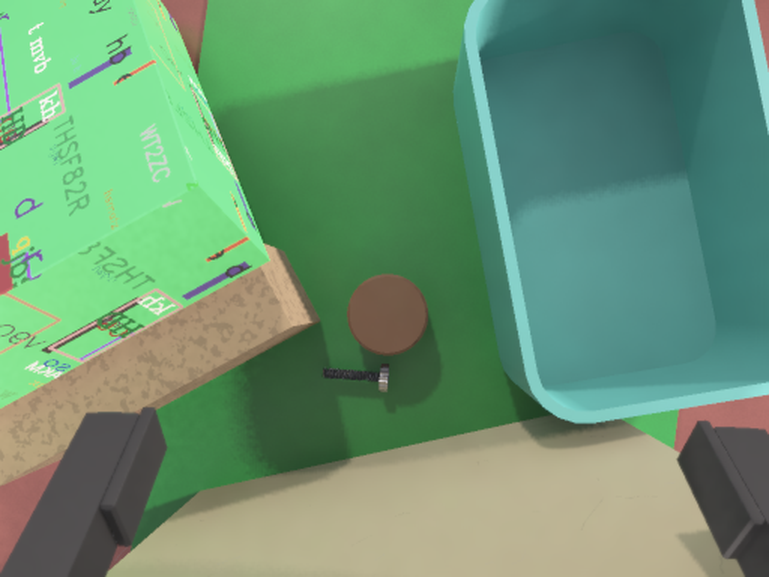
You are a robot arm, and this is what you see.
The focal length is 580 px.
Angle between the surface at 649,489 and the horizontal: 90 degrees
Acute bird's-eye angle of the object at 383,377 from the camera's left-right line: 4 degrees
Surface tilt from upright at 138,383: 90 degrees
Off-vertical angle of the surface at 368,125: 90 degrees
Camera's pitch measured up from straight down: 4 degrees
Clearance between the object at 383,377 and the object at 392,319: 0.005 m
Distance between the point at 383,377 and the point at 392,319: 0.027 m
